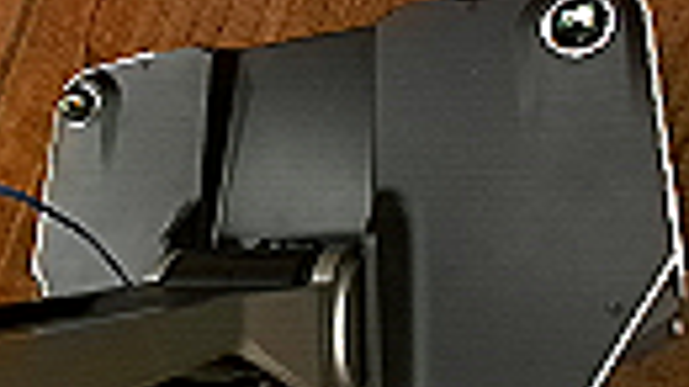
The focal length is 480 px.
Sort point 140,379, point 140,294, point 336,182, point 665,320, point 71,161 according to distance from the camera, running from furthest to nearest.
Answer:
1. point 71,161
2. point 336,182
3. point 665,320
4. point 140,294
5. point 140,379

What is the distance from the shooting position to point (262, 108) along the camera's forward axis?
53.6 cm

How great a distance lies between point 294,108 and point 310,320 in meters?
0.273

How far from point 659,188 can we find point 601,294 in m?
0.094

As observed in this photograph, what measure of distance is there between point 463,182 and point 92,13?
2.848ft

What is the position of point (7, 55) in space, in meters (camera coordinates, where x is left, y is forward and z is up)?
(0.713, 1.019, 0.292)

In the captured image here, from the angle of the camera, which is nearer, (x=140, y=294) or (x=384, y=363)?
(x=140, y=294)

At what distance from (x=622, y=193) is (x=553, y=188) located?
51 millimetres

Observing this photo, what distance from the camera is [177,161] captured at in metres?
0.513

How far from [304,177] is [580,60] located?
0.892ft

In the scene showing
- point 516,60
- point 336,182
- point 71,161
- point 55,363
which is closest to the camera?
point 55,363

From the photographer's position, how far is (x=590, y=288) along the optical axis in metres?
0.378

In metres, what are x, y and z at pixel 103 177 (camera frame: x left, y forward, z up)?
(0.273, 0.542, 0.018)

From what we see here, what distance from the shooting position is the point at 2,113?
1010 mm

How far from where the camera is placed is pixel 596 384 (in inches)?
14.24

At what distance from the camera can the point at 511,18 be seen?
0.427m

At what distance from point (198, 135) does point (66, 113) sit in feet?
0.616

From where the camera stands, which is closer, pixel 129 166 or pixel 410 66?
pixel 410 66

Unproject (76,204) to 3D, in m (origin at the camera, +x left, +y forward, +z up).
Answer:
(0.307, 0.548, -0.012)

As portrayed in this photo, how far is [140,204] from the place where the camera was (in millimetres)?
517

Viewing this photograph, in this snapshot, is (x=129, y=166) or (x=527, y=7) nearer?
(x=527, y=7)

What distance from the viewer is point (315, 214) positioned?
47.8 cm

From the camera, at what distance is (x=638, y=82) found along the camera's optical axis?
38.6 centimetres
